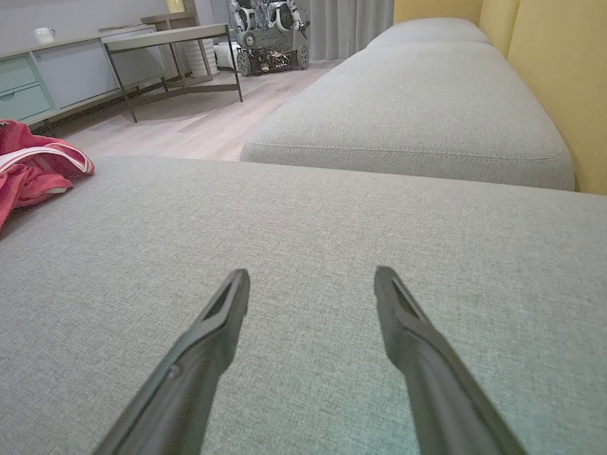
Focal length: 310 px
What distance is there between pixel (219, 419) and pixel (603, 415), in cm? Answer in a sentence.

A straight line from pixel (219, 419) to pixel (603, 415) would be 16.5 centimeters long.

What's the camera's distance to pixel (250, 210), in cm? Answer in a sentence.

Along the camera's viewing axis, pixel (250, 210) is 28.4 centimeters out.

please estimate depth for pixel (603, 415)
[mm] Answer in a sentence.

From the lens, pixel (603, 415) is about 116 millimeters away.

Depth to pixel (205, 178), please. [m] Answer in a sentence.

Pixel (205, 178) has a depth from the camera of 0.368 meters.

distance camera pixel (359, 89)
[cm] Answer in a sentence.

The distance from the camera to pixel (359, 89) is 67.1 centimeters.

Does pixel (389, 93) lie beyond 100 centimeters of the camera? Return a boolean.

False

